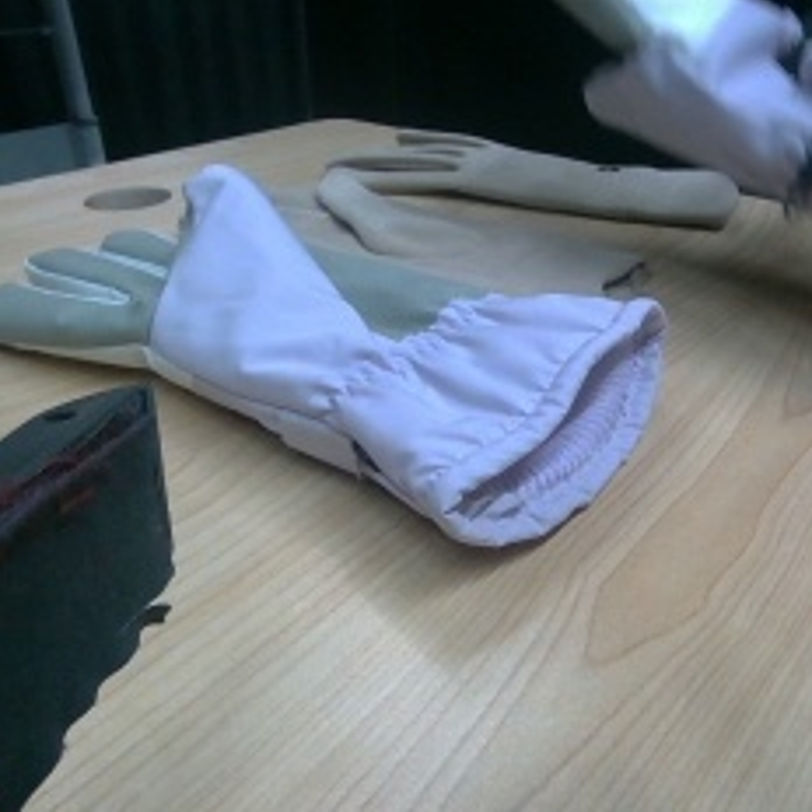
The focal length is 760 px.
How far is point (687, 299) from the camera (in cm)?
33.2
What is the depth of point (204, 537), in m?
0.196
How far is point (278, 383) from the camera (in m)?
0.211
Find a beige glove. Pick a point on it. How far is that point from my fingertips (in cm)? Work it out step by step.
Where the fingertips would meet: at (527, 443), depth ≈ 11.4 cm
Beige glove: at (442, 162), depth ≈ 46.2 cm
Ahead = object depth − fingertip depth = 46.2 − 11.4 = 34.8 cm
Right of the fingertips ≈ -2.2 cm
Down from the fingertips ≈ -14.7 cm
Straight-line distance = √(ahead² + right² + down²) = √(34.8² + (-2.2)² + (-14.7)²) = 37.8 cm
